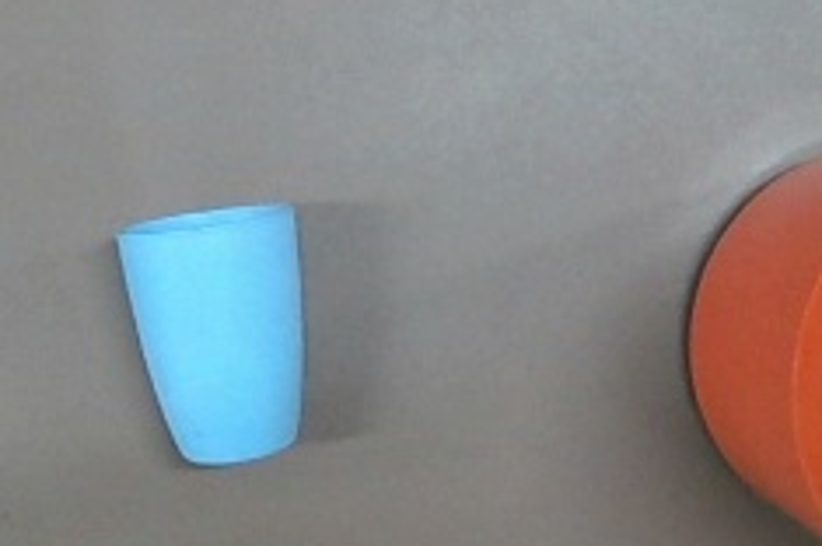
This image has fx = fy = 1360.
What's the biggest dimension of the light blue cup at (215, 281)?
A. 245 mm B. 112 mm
B.
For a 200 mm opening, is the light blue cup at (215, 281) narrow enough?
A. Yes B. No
A.
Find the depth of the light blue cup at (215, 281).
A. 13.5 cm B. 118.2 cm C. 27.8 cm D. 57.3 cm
D.
